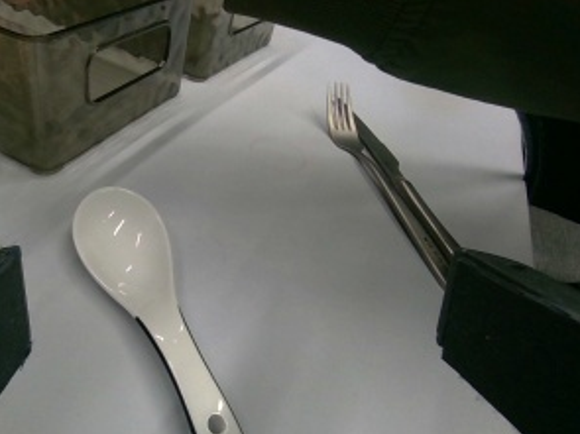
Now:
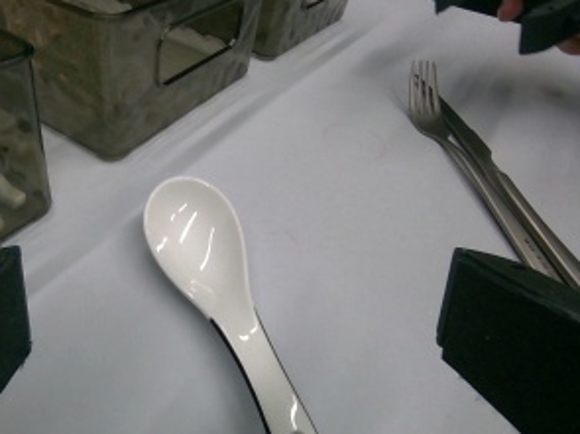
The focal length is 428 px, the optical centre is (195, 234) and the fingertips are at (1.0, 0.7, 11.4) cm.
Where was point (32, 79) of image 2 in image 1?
out of view
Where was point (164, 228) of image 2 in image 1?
[92, 235]
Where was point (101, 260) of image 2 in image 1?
[33, 267]
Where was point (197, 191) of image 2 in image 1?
[124, 200]
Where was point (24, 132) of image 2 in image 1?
out of view
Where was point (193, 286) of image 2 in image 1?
[121, 289]
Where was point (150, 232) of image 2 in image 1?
[79, 239]
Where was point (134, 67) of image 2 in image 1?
[64, 85]
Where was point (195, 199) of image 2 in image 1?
[122, 207]
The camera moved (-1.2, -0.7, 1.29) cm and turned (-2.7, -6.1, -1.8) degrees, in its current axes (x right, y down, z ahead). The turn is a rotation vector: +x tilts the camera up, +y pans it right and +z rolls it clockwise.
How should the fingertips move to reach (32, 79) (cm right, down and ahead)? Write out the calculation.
In image 1: out of view, so can't triangulate
Estimated depth ≈ 15.9 cm
Right of the camera = (x - centre x) × depth / focal length = (32 - 195) × 15.9 / 428 = -6.1 cm
Down from the camera = (y - centre y) × depth / focal length = (79 - 234) × 15.9 / 428 = -5.8 cm
Offset = (right, down, depth) - fingertips = (-6.1, -5.8, 15.9) - (1.0, 0.7, 11.4) = (-7.1, -6.5, 4.5) cm
Is that point where the fingertips would close? no
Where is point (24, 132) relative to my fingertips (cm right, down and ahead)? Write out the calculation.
In image 1: out of view, so can't triangulate
Estimated depth ≈ 16.8 cm
Right of the camera = (x - centre x) × depth / focal length = (24 - 195) × 16.8 / 428 = -6.7 cm
Down from the camera = (y - centre y) × depth / focal length = (132 - 234) × 16.8 / 428 = -4.0 cm
Offset = (right, down, depth) - fingertips = (-6.7, -4.0, 16.8) - (1.0, 0.7, 11.4) = (-7.7, -4.7, 5.4) cm
Is that point where the fingertips would close? no
